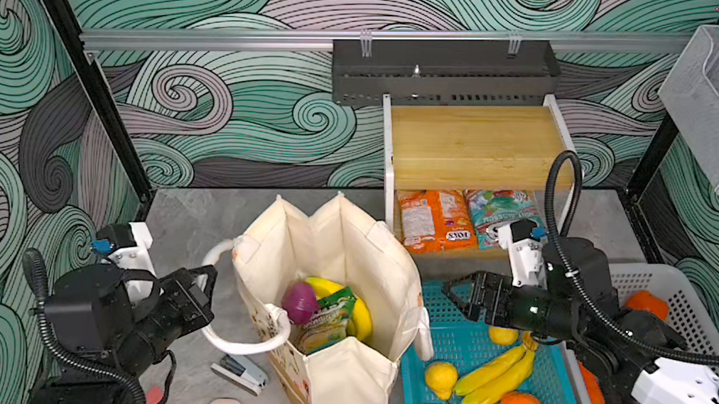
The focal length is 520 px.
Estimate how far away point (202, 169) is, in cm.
122.8
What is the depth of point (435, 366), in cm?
89.6
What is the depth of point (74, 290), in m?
0.453
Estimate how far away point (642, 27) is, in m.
0.967
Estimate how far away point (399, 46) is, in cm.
95.5
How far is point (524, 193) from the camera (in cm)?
97.0
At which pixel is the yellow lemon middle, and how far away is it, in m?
(442, 378), 0.884 m
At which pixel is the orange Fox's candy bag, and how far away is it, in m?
(433, 221), 0.930 m
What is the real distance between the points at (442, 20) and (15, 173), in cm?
77.6
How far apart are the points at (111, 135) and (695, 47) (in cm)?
116.1
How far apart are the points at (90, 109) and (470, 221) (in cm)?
79.7
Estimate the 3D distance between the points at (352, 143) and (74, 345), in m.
0.818
